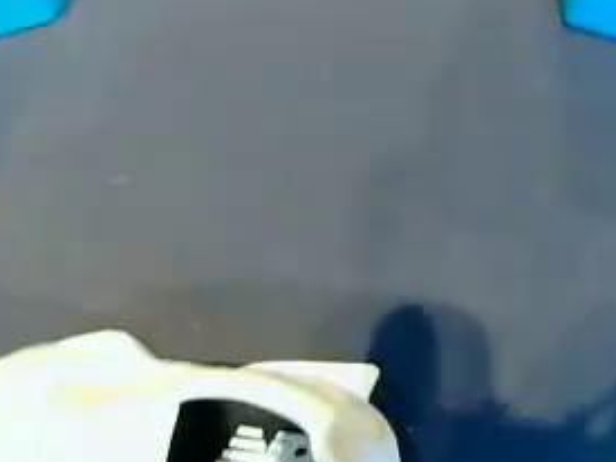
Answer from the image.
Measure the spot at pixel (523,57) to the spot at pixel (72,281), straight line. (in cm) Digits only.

33

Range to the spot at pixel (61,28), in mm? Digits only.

346

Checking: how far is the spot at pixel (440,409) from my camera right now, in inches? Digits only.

9

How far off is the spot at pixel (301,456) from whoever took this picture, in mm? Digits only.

204

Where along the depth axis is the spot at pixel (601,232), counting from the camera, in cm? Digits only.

25

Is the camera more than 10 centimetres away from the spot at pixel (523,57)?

Yes.

